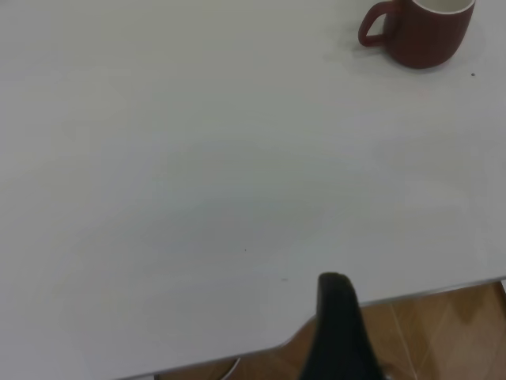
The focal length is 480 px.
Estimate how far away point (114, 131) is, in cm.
55.4
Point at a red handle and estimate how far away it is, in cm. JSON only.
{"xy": [375, 39], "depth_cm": 59.6}
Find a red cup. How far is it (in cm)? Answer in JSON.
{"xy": [424, 31], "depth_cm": 54.1}
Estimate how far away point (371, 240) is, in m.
0.499
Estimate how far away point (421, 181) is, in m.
0.527
